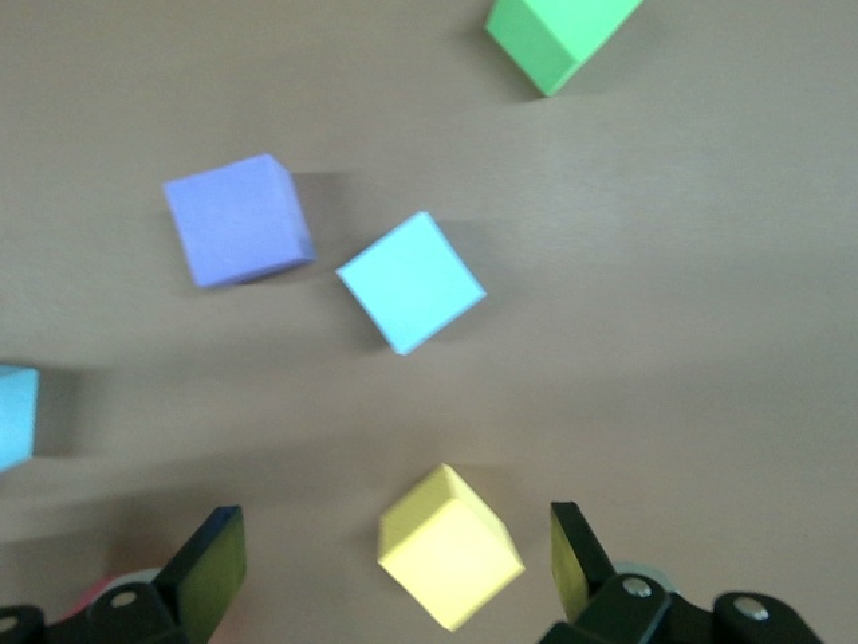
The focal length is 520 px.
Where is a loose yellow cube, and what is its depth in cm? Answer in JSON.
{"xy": [449, 545], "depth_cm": 31.1}
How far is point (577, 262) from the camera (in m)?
0.360
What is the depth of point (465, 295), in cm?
29.8
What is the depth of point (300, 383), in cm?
35.5
